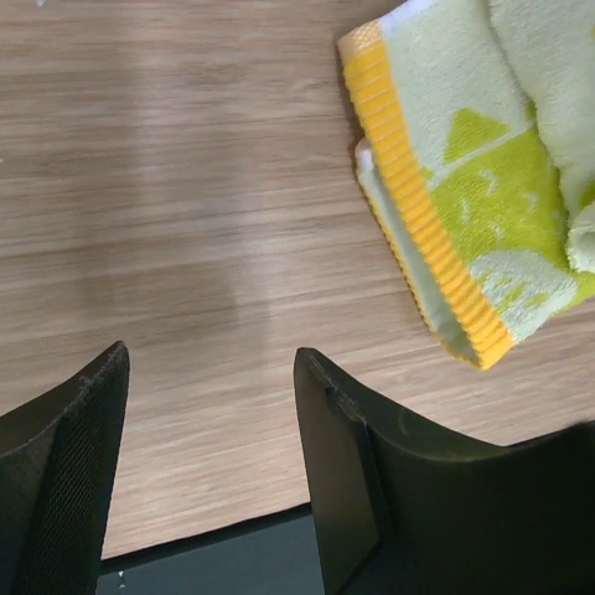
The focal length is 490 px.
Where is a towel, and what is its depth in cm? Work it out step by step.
Position in the image: (458, 174)
Opposite edges: (375, 213), (562, 138)
Span in the image = sqrt((562 - 375)^2 + (213 - 138)^2) = 201 px
True span ≈ 7.3 cm
Depth = focal length * true span / span in the image = 490 * 7.3 / 201 = 17.8 cm
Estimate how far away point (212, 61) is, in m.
0.145
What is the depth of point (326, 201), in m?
0.171
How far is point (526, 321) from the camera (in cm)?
18.2
